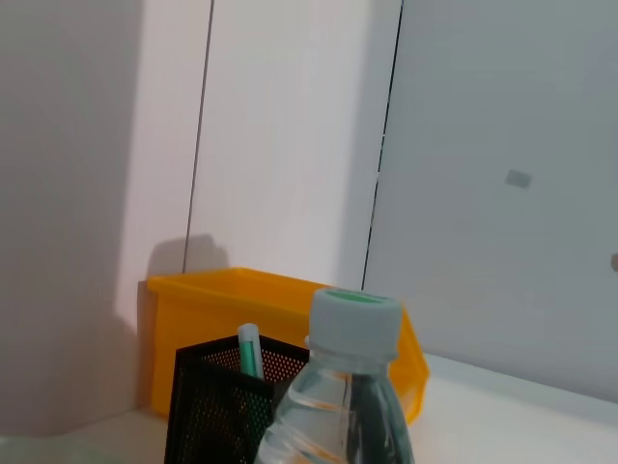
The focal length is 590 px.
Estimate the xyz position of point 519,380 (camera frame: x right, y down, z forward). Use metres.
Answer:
(0.290, 0.195, 0.790)

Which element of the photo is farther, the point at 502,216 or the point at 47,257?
the point at 502,216

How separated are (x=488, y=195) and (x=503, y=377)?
0.250 meters

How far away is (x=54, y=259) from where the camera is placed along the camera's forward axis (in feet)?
1.435

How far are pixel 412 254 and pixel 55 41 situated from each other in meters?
0.609

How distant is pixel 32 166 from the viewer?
16.19 inches

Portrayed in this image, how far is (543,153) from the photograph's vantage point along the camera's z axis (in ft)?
2.626

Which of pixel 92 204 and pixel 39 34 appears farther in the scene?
pixel 92 204

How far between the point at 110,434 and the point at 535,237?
59.7 cm

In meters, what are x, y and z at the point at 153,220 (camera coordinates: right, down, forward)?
(-0.130, -0.012, 0.515)

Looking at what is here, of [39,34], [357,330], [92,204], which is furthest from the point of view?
[92,204]

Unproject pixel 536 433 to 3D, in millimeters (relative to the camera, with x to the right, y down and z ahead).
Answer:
(236, 201, 599)

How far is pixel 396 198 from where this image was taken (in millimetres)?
901

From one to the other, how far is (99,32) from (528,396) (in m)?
0.618

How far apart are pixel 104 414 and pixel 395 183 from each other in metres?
0.555

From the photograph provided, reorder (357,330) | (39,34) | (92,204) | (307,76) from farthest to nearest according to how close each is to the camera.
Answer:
(307,76) → (92,204) → (39,34) → (357,330)

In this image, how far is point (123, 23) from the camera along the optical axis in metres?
0.456

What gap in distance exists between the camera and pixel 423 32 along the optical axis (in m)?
0.876

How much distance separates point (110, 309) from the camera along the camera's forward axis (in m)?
0.490

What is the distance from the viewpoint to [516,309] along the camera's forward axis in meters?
0.819

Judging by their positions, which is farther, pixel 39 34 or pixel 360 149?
pixel 360 149

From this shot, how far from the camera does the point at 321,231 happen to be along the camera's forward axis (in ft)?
2.581

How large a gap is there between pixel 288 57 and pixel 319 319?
0.515 metres
